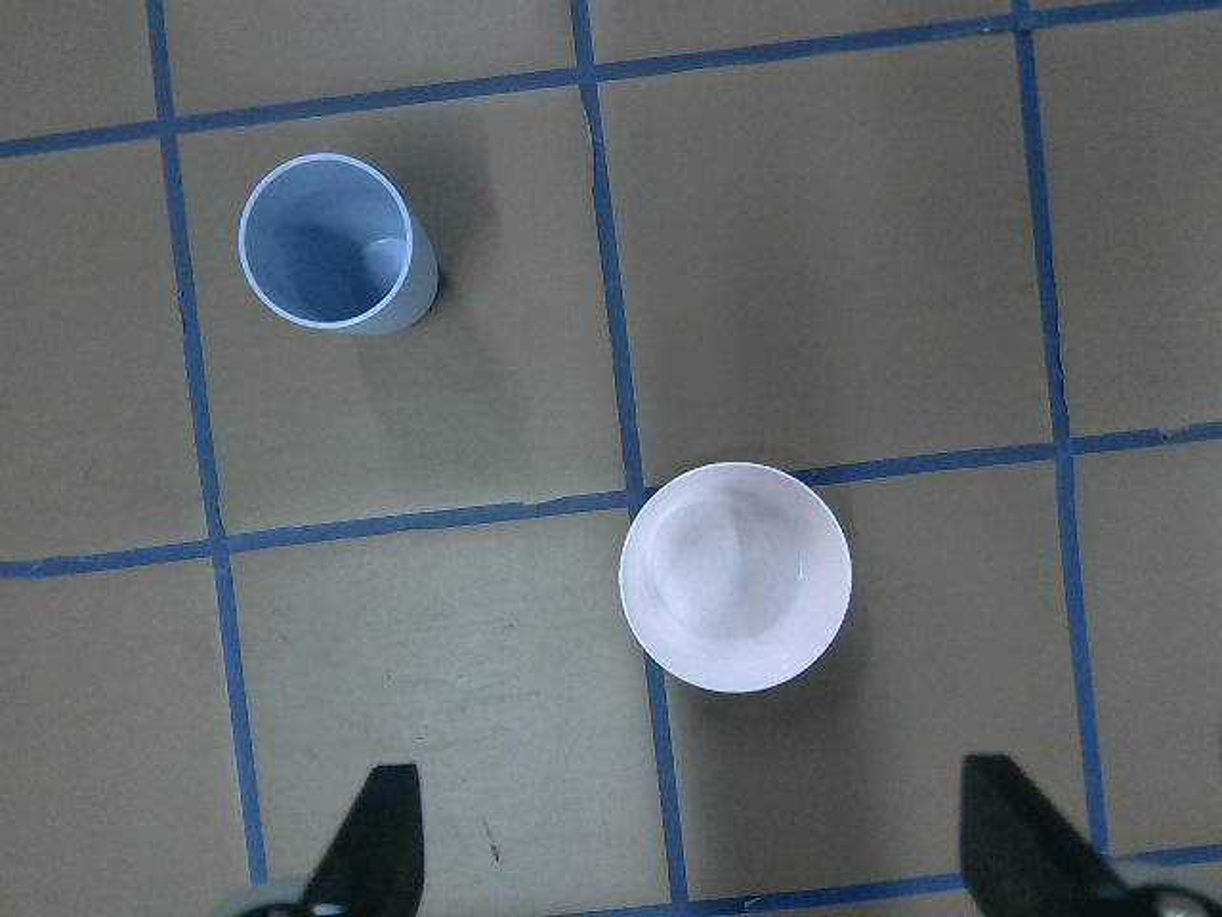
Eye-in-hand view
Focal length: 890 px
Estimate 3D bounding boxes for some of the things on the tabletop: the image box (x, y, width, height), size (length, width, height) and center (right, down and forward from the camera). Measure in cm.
1. blue cup: [239, 153, 198, 181]; [7.8, 7.7, 9.9]; [-13.1, -10.2, 45.9] cm
2. white plate: [619, 462, 233, 231]; [11.8, 11.8, 3.9]; [6.6, 6.3, 48.7] cm

